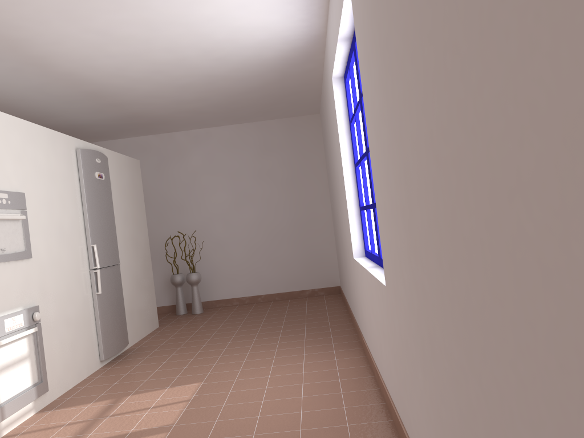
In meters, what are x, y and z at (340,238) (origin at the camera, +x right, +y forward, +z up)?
(0.53, 5.61, -0.22)

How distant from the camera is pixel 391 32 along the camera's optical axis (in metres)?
1.48

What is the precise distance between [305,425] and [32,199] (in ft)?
8.08

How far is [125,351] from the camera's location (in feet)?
16.0

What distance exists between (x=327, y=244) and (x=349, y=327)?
233 centimetres

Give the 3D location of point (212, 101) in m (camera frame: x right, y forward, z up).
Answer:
(-0.89, 5.67, 1.31)

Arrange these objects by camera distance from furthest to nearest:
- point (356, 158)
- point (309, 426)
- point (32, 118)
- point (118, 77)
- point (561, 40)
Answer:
point (32, 118)
point (118, 77)
point (356, 158)
point (309, 426)
point (561, 40)

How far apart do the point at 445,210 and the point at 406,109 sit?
1.30 ft

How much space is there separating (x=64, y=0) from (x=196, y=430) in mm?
2565

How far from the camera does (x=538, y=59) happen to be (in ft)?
2.04

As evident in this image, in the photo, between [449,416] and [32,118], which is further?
[32,118]

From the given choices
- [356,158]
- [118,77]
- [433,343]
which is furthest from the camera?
[118,77]

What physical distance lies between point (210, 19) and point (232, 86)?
1690 mm

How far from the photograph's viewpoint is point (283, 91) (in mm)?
5594

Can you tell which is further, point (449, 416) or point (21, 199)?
point (21, 199)

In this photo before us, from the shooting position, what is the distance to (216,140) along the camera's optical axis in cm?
705

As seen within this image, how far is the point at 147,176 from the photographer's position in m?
7.09

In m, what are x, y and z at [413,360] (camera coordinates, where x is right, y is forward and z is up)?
(0.43, 1.78, -0.50)

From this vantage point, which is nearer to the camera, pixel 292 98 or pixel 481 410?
pixel 481 410

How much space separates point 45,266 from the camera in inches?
144

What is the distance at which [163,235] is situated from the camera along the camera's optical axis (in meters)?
7.08

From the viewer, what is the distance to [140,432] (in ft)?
9.09

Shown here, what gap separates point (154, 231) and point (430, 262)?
6.18 m
